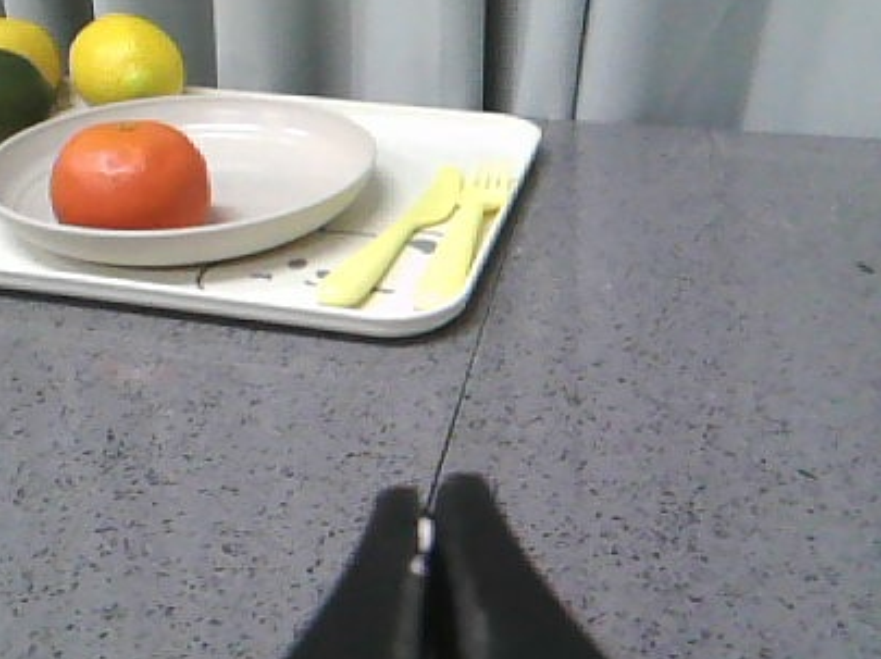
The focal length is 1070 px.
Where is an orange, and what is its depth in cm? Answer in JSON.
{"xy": [133, 172], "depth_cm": 47.9}
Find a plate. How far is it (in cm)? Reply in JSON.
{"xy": [288, 162], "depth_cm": 63.0}
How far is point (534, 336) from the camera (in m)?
0.46
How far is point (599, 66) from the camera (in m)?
0.70
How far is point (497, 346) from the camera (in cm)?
44.8
